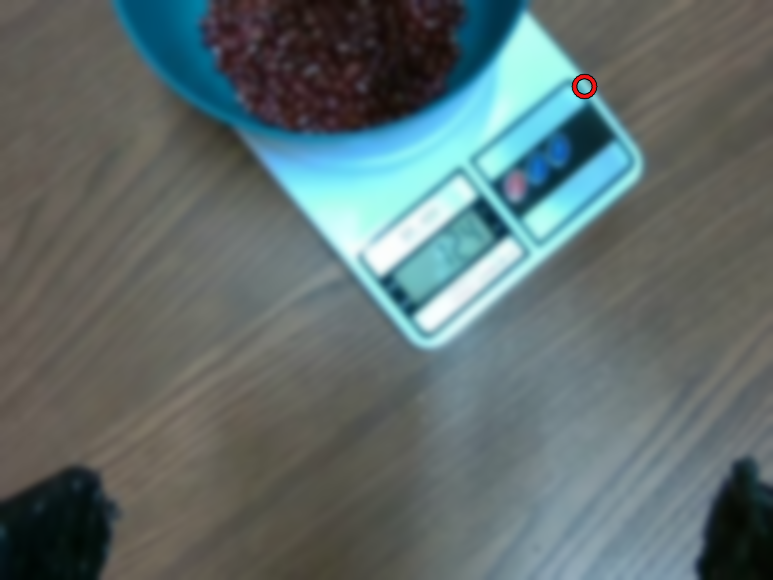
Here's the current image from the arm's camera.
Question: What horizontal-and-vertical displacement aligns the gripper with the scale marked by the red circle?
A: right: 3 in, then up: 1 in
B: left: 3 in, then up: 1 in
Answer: A

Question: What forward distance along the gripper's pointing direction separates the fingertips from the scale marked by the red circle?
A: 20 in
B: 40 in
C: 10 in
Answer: C

